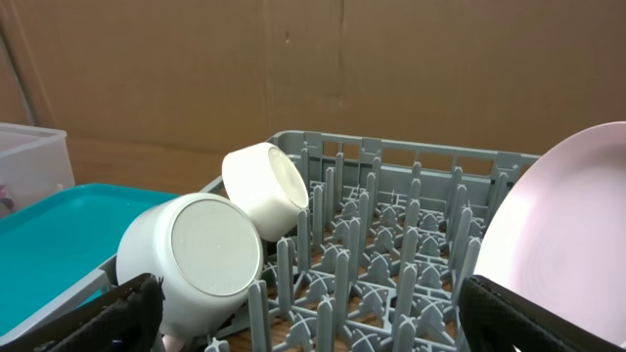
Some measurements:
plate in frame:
True
